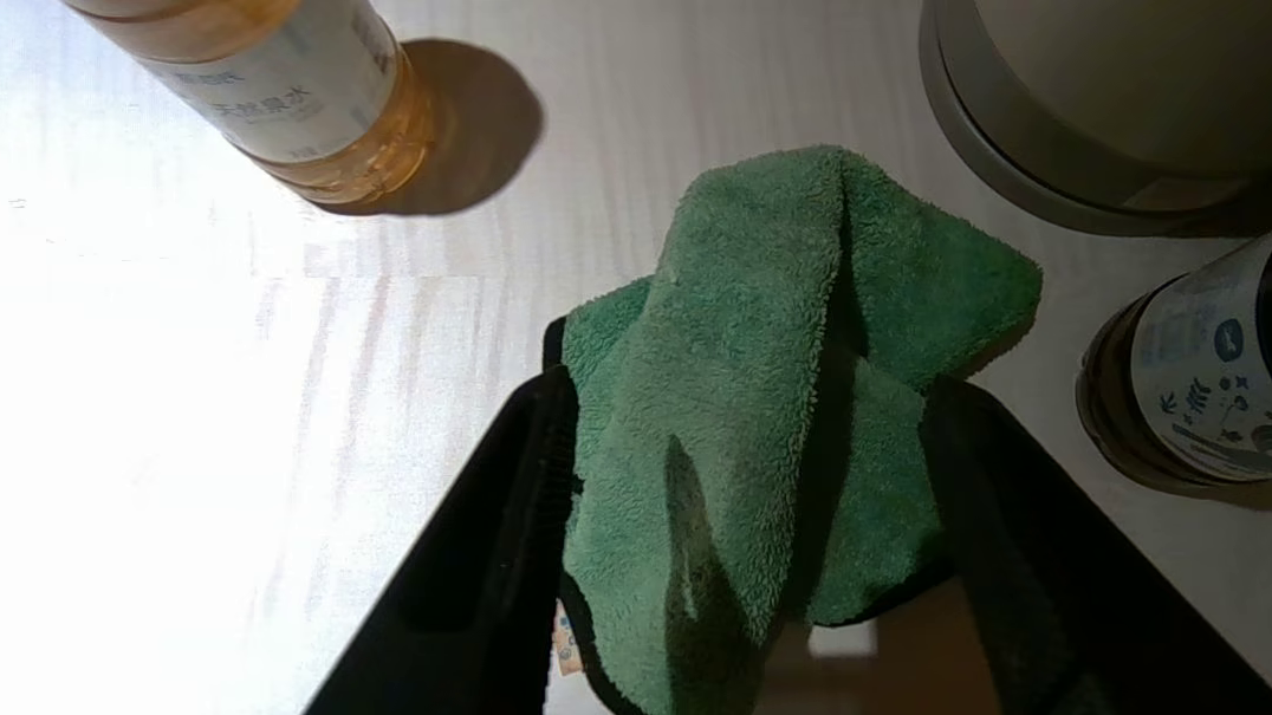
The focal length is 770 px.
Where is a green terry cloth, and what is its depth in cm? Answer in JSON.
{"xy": [744, 462], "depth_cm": 18.1}
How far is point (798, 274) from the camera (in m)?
0.190
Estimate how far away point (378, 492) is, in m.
0.273
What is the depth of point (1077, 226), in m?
0.274
